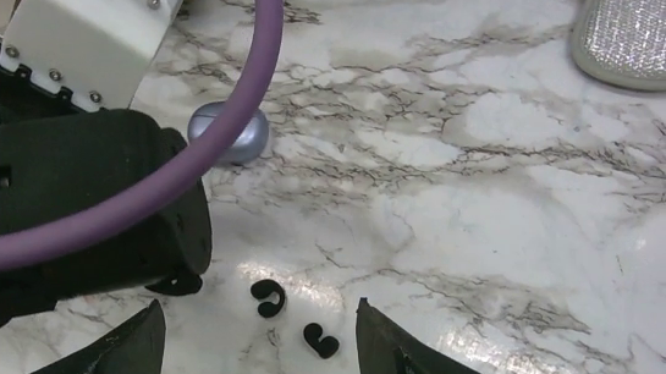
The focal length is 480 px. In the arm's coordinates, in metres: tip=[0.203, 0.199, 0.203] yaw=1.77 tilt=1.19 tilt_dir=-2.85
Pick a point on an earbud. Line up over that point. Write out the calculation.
Earbud: pixel (325, 346)
Spot straight below the gripper: (330, 368)
Offset right in the picture ≈ -0.001 m
Offset up in the picture ≈ 0.014 m
Picture right, in the arm's axes = (cos(yaw), sin(yaw)) = (cos(1.77), sin(1.77)) = (-0.198, 0.980)
Picture up, in the arm's axes = (-sin(yaw), cos(yaw)) = (-0.980, -0.198)
Move = offset right × picture right + offset up × picture up = -0.001 × (-0.198, 0.980) + 0.014 × (-0.980, -0.198) = (-0.014, -0.004) m
Target = tip + move = (0.203, 0.199) + (-0.014, -0.004) = (0.189, 0.195) m
Length of the move = √((-0.014)² + (-0.004)²) = 0.015 m
Lined up to begin with (within 0.02 m)? 0.015 < 0.02, so yes
